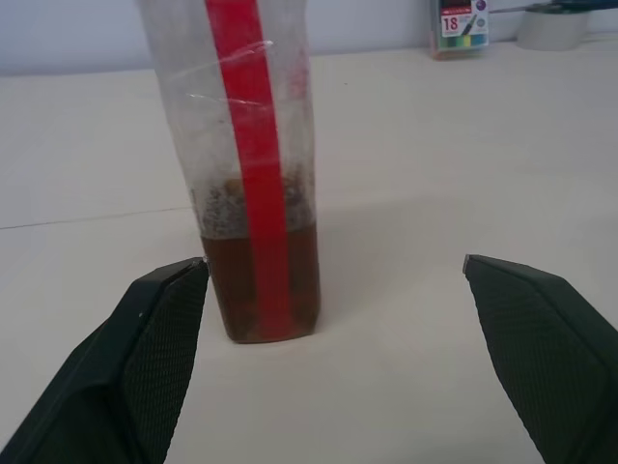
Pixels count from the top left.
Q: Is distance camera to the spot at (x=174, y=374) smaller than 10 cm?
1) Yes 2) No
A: 1)
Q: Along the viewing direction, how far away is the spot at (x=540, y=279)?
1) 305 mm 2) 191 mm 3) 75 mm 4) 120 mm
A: 3)
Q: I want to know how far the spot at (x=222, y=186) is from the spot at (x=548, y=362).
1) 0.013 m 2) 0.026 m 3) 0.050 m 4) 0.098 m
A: 4)
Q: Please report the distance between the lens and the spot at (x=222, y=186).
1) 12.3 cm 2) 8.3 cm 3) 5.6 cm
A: 1)
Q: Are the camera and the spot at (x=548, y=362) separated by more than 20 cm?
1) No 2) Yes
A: 1)
